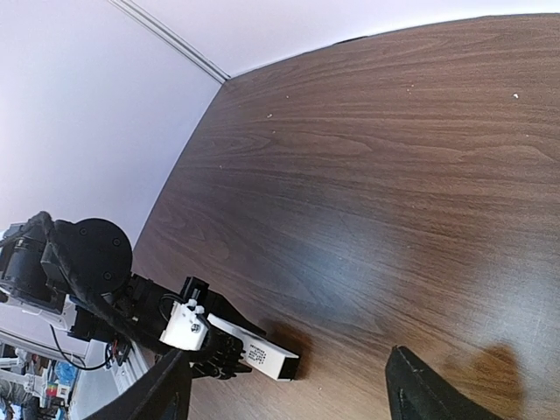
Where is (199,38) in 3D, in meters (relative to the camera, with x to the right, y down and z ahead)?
(-0.236, -0.477, 0.716)

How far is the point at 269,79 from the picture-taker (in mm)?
622

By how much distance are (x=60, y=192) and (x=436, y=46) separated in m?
0.887

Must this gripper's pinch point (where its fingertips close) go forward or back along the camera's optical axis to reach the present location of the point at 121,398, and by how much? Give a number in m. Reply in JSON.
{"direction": "back", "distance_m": 0.034}

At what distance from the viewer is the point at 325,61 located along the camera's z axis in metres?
0.501

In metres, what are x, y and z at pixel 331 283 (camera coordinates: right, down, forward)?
(0.048, 0.077, 0.297)

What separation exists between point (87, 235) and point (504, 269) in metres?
0.320

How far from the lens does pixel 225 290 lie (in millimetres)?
404

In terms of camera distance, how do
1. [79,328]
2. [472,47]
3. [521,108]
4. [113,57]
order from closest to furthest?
[521,108]
[472,47]
[79,328]
[113,57]

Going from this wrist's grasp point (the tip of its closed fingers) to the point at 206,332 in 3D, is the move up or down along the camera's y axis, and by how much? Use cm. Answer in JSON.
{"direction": "down", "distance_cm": 3.7}

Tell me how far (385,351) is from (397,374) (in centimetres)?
16.7

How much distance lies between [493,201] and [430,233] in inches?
2.59

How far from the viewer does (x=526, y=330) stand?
15.6 cm

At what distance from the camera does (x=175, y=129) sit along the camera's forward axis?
0.831m

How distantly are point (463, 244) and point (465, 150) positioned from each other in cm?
9.7

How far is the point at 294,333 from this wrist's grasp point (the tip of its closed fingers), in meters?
0.220

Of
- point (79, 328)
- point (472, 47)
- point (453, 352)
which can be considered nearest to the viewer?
point (453, 352)

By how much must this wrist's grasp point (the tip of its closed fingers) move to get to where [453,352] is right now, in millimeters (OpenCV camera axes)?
(131, 58, 96)

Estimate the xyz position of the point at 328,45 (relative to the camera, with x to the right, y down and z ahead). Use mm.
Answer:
(87, -319, 521)

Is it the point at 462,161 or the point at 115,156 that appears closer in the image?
the point at 462,161

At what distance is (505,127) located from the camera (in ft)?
0.751

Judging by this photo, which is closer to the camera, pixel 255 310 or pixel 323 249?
pixel 323 249

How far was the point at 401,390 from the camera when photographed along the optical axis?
7.8 cm

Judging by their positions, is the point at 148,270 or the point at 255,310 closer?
the point at 255,310

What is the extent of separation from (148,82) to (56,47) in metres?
0.303

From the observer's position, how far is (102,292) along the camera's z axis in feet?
0.572

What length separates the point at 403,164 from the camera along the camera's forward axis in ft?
0.980
